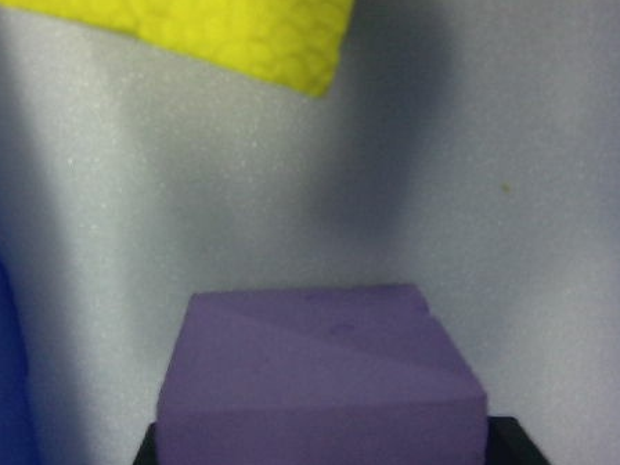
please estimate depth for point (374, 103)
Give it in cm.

15.9 cm

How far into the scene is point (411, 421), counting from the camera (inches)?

4.3 in

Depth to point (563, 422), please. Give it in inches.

7.2 in

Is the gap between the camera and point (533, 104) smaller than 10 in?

Yes

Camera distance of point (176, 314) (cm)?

17.1 cm

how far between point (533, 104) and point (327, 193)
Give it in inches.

2.2 in

